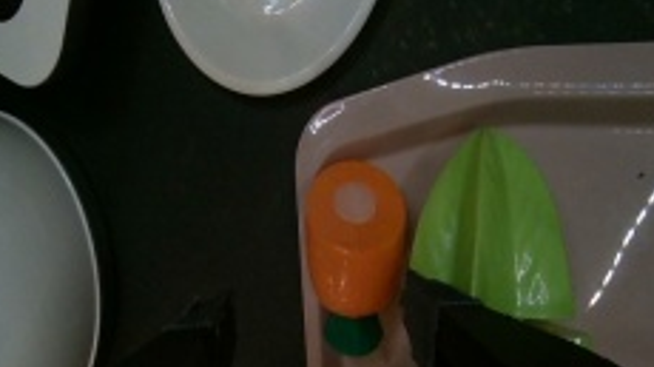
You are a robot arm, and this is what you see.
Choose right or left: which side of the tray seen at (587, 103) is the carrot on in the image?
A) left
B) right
A) left
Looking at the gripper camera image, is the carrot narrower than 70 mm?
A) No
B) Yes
B) Yes
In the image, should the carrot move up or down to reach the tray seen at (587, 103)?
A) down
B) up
B) up
